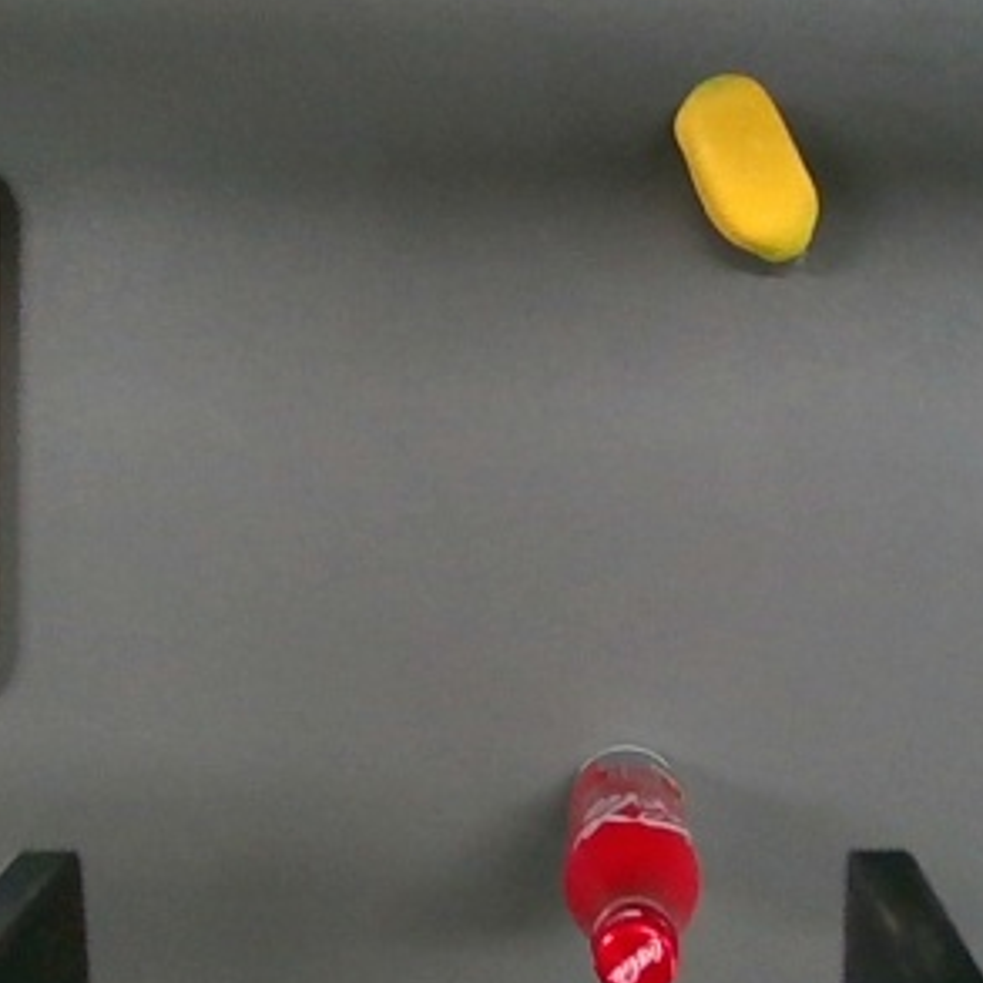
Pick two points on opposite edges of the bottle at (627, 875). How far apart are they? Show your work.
Real span ≈ 5.0 cm
Opposite edges: (565, 875), (699, 875)
Span in the image = 699 - 565 = 134 px
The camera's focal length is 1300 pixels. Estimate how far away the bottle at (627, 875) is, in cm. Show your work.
Distance from the camera = focal length · real span / span in the image = 1300 · 5.0 / 134 = 48.5 cm
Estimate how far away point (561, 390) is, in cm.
60.2
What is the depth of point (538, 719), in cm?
59.9
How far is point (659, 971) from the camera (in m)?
0.415
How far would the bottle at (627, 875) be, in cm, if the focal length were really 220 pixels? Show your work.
Distance from the camera = focal length · real span / span in the image = 220 · 5.0 / 134 = 8.2 cm
